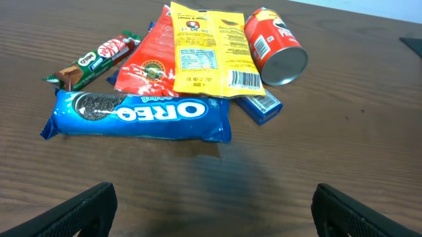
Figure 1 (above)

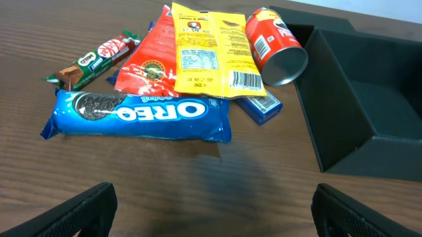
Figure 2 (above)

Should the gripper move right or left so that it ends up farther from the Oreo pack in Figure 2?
Right.
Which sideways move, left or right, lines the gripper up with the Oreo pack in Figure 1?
Left.
